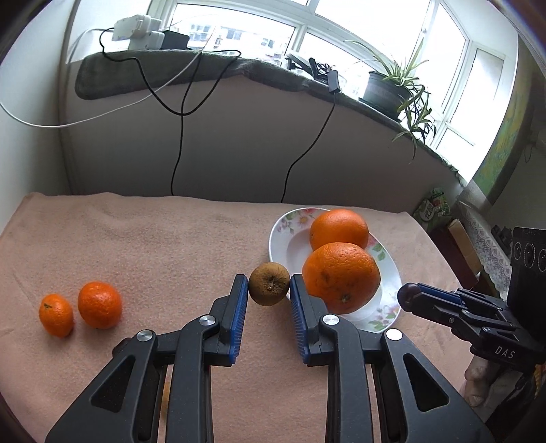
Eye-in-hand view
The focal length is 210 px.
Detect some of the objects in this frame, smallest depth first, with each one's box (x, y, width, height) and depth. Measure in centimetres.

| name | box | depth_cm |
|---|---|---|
| orange fruit | [302, 242, 78, 72] | 15.6 |
| orange fruit | [310, 209, 59, 42] | 21.5 |
| white floral plate | [269, 208, 133, 125] | 23.5 |
| black power adapter | [327, 70, 14, 24] | 32.8 |
| green potted plant | [347, 40, 89, 118] | 40.1 |

